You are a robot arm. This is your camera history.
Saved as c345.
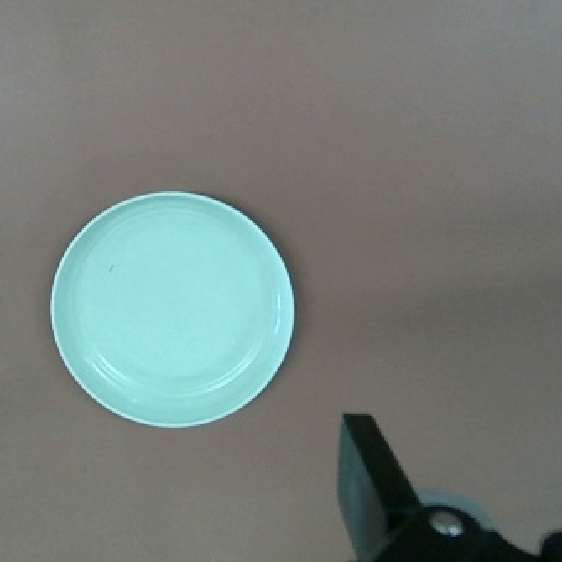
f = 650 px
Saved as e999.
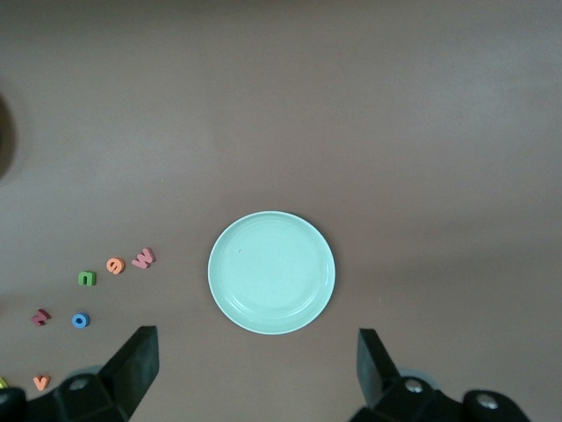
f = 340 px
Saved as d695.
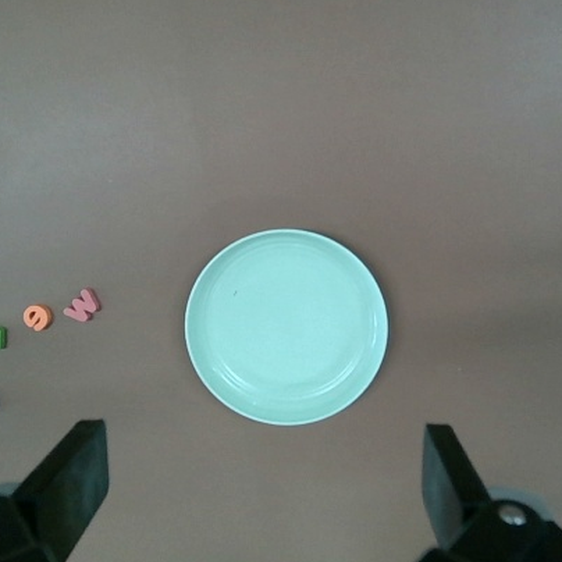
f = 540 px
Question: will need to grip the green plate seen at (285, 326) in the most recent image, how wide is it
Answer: 0.200 metres

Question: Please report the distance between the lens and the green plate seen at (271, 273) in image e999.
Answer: 0.549 metres

